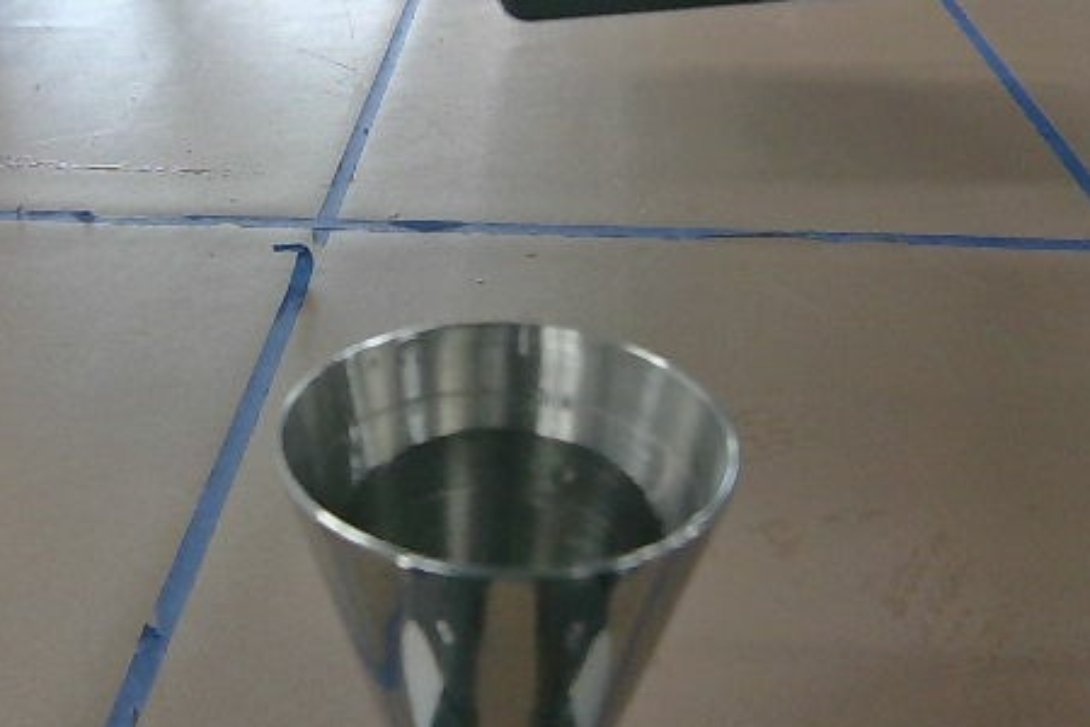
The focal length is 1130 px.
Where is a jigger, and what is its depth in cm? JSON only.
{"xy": [509, 514], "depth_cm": 18.2}
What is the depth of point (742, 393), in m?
0.464
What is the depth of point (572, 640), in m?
0.148
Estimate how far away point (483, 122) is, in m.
0.700
